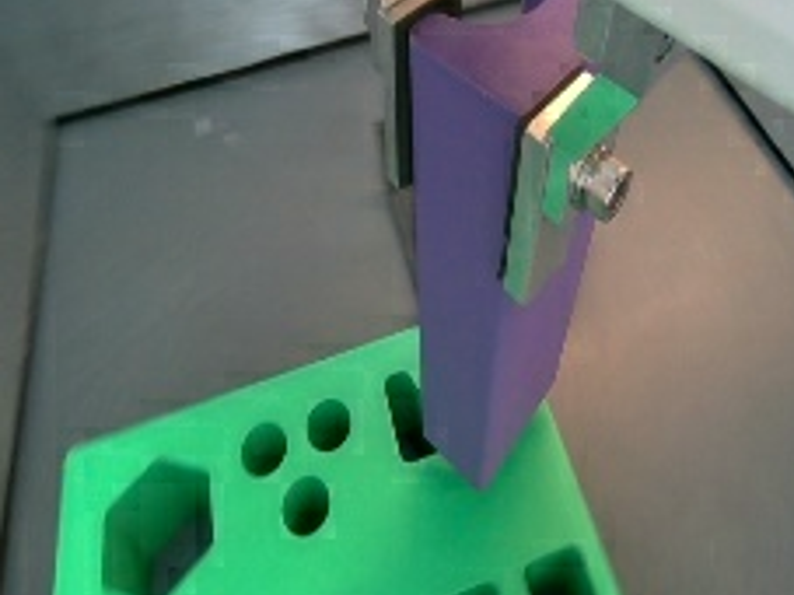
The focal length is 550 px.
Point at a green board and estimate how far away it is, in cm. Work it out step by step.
Location: (211, 558)
Edge pixels: (61, 547), (599, 547)
Size in the image = 599 - 61 = 538 px
Physical size ≈ 24.0 cm
Depth = focal length * physical size / size in the image = 550 * 24.0 / 538 = 24.5 cm
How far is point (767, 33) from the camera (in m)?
0.06
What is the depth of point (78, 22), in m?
0.45
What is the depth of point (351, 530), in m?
0.24
